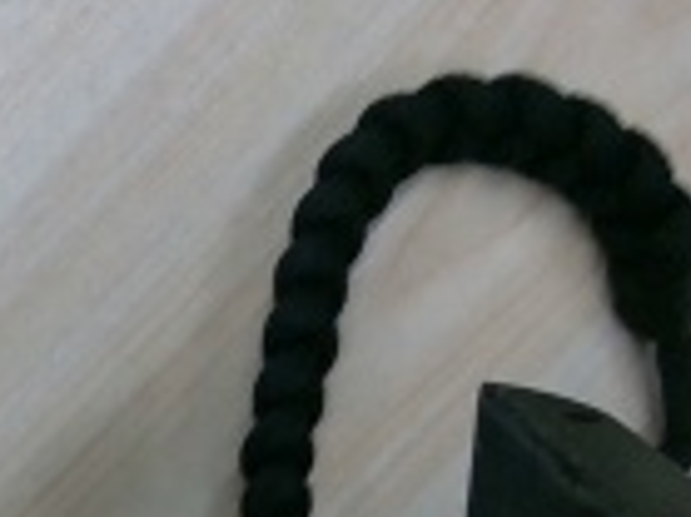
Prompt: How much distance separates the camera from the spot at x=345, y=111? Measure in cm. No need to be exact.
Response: 15 centimetres

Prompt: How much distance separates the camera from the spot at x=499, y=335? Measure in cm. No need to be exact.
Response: 15 centimetres

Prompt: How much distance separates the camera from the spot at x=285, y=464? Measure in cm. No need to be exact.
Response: 14 centimetres

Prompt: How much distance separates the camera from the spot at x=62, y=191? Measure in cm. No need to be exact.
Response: 14 centimetres

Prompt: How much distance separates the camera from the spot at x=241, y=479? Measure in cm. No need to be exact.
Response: 14 centimetres

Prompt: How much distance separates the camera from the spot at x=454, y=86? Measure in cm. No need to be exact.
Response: 15 centimetres

